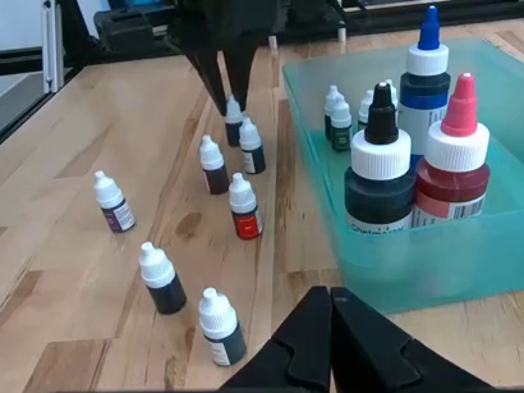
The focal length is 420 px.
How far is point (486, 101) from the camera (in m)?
0.366
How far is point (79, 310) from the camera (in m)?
0.258
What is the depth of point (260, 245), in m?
0.289
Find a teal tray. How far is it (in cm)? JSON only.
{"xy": [523, 247], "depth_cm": 20.6}
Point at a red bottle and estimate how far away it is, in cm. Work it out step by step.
Position in the image: (453, 168)
Edge pixels: (427, 149), (486, 152)
Apparent size = sqrt((486 - 427)^2 + (152 - 149)^2) = 59 px
Actual size: about 2.6 cm
Depth = focal length * actual size / apparent size = 420 * 2.6 / 59 = 18.5 cm
